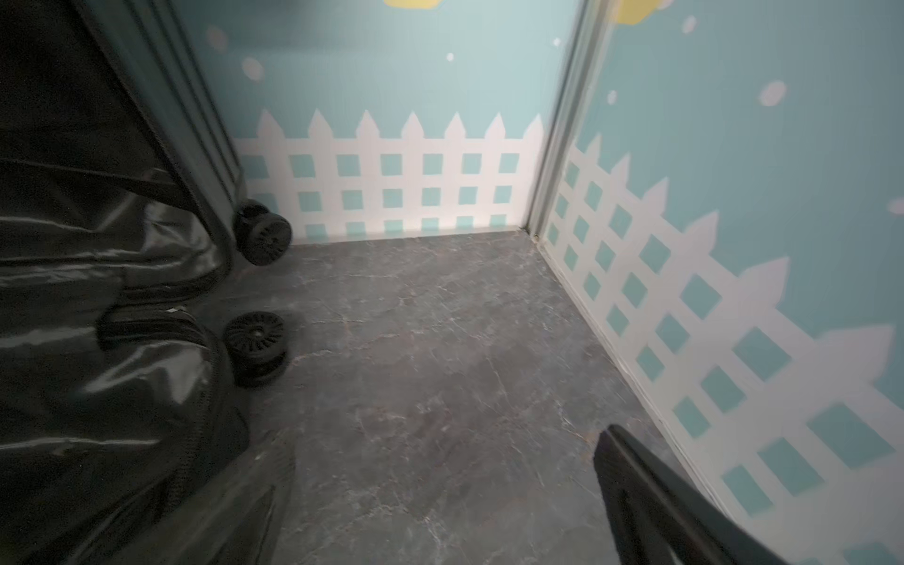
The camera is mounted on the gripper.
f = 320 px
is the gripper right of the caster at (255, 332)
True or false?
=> True.
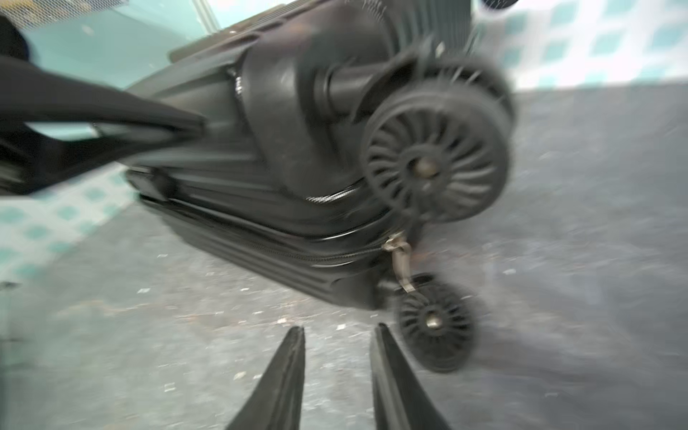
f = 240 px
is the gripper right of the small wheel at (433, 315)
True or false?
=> False.
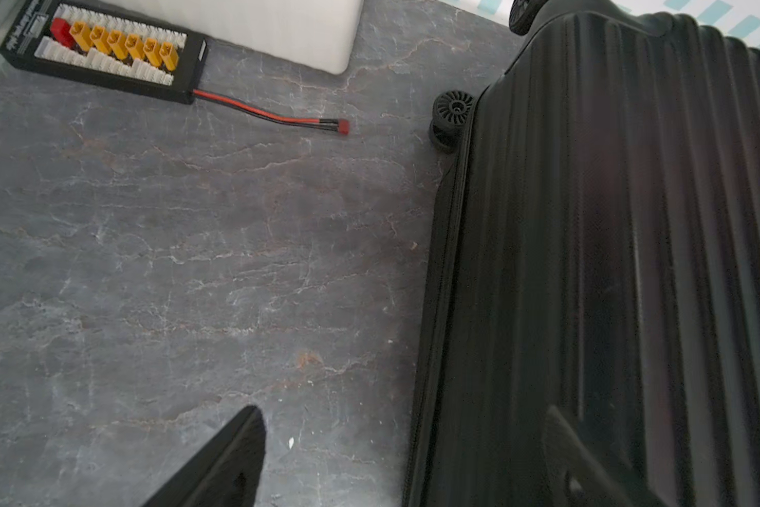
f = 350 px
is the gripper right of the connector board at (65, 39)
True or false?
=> True.
